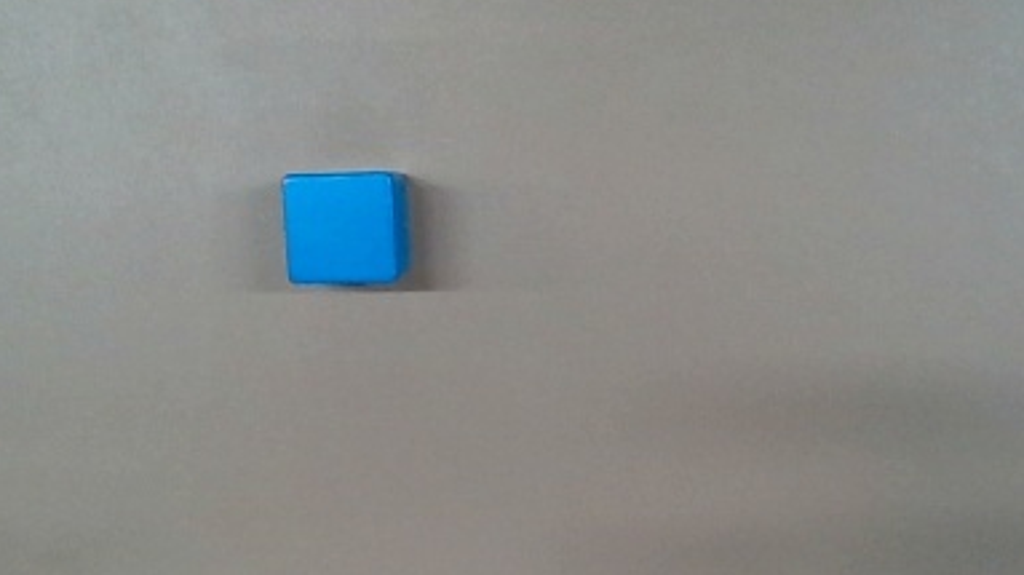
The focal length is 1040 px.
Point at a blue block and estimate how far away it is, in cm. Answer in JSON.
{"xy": [346, 228], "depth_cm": 46.4}
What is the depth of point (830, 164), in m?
0.50
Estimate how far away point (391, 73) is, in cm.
49.8
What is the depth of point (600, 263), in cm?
51.5
